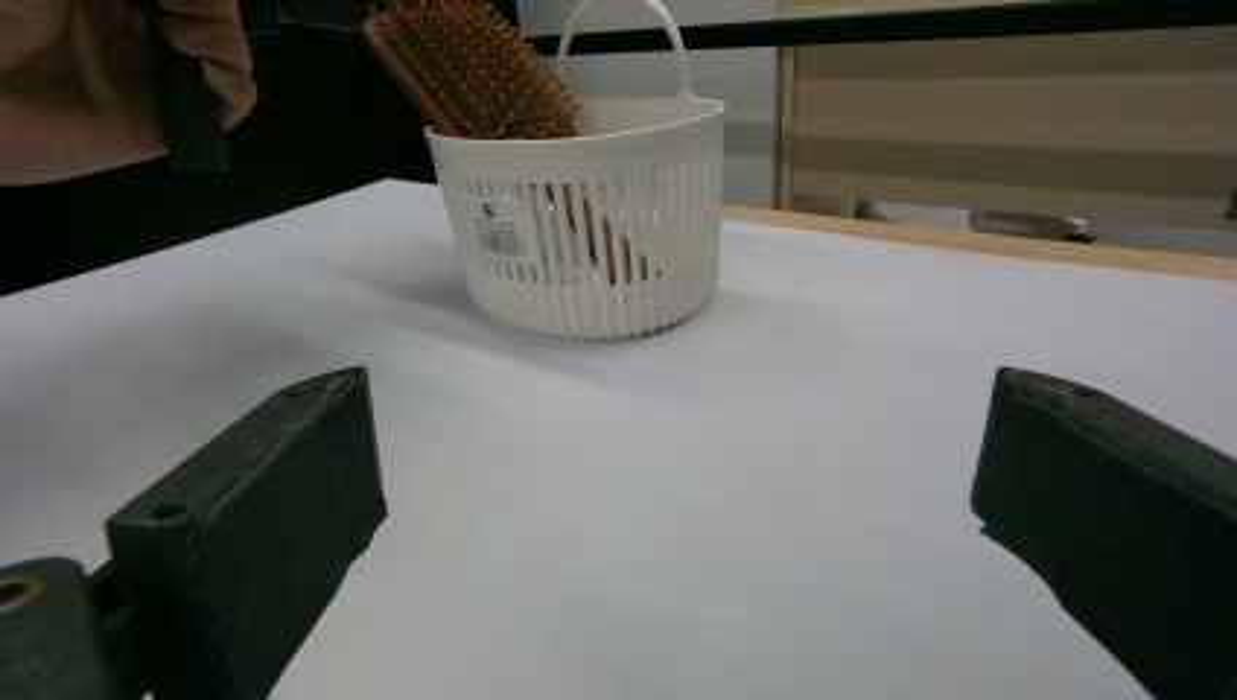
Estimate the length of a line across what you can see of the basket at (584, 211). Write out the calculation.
Physical span ≈ 15.0 cm
Edge pixels: (467, 275), (721, 126)
Span in pixels = √((721 − 467)² + (275 − 126)²) = 294 px
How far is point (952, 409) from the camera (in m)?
0.247
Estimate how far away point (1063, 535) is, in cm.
8.0
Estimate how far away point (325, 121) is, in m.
1.031
